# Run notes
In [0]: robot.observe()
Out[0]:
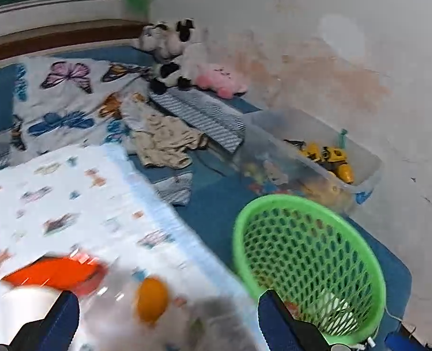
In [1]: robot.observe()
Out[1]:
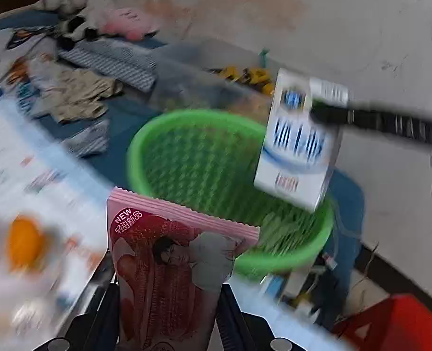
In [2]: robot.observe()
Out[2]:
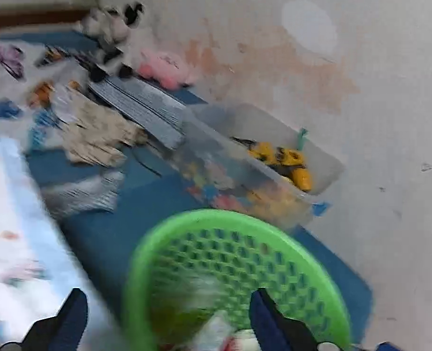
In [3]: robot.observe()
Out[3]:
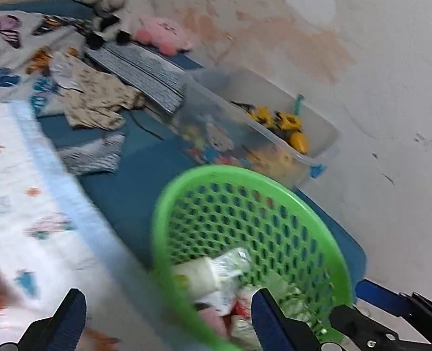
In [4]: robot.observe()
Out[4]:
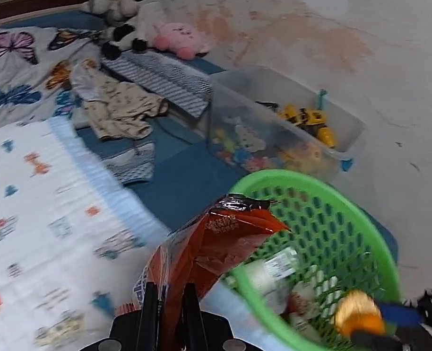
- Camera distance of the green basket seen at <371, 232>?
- Looks like 389 millimetres.
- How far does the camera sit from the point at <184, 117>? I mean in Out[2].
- Roughly 775 millimetres from the viewpoint.
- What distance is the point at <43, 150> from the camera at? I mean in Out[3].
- Maybe 324 millimetres.
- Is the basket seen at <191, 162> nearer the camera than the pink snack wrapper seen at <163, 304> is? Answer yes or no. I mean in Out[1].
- no
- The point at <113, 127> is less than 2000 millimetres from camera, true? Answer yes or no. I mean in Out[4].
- yes
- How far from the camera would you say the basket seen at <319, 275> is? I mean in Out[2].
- It's roughly 350 millimetres from the lens.
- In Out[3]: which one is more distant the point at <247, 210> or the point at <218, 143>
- I'd go with the point at <218, 143>.
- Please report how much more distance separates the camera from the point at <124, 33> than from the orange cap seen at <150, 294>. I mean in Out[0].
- Estimated 1217 millimetres.
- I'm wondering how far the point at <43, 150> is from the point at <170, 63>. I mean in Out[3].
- My estimate is 751 millimetres.
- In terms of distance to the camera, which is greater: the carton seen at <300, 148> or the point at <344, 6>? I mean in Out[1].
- The point at <344, 6> is further away.
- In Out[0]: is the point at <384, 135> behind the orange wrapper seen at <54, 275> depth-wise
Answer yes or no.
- yes
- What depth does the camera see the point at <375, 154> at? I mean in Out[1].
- I'd say 873 millimetres.
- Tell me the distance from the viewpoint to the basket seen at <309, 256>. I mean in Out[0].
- 533 millimetres or so.
